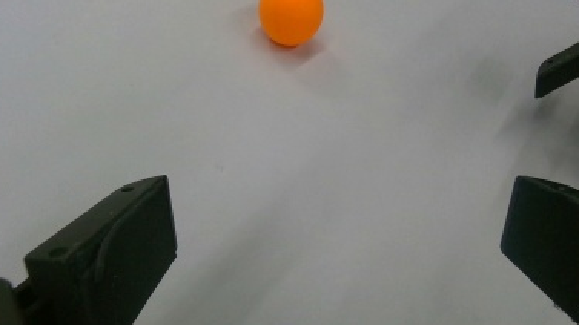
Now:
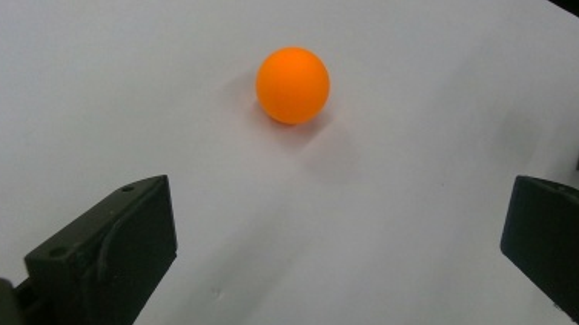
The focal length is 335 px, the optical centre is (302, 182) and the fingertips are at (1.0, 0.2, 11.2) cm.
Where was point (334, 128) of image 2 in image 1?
[328, 54]
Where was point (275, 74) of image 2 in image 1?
out of view
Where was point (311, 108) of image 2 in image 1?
[307, 27]
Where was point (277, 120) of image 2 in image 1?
[277, 42]
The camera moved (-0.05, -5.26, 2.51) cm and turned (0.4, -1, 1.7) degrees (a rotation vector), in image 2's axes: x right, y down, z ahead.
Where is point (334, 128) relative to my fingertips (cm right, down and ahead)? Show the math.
Match in image 1: (328, 54)
Lens distortion: small
Corrected for the turn = (328, 54) rotated by (-0.4, 1, -1.7) degrees = (330, 56)
Disparity in y = 56 - 128 = -72 px
Pixels from centre = 56 - 182 = -126 px
Depth = (focal length * move down - pixels from centre * move ahead) / disparity = (335 * (-5.26) - (-126) * 2.51) / (-72) = (-1762.1 - (-316.26)) / (-72) = -1445.84 / (-72) = 20.1 cm
Right of the camera = (x - centre x) * depth / focal length = (334 - 302) * 20.1 / 335 = 1.9 cm
Down from the camera = (y - centre y) * depth / focal length = (128 - 182) * 20.1 / 335 = -3.2 cm
Offset = (right, down, depth) - fingertips = (1.9, -3.2, 20.1) - (1.0, 0.2, 11.2) = (0.9, -3.4, 8.9) cm
Between the fingers? no
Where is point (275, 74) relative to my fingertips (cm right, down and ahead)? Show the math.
Match in image 1: out of view, so can't triangulate
Depth ~ 17.1 cm
Right of the camera = (x - centre x) * depth / focal length = (275 - 302) * 17.1 / 335 = -1.4 cm
Down from the camera = (y - centre y) * depth / focal length = (74 - 182) * 17.1 / 335 = -5.5 cm
Offset = (right, down, depth) - fingertips = (-1.4, -5.5, 17.1) - (1.0, 0.2, 11.2) = (-2.4, -5.7, 5.9) cm
Between the fingers? no
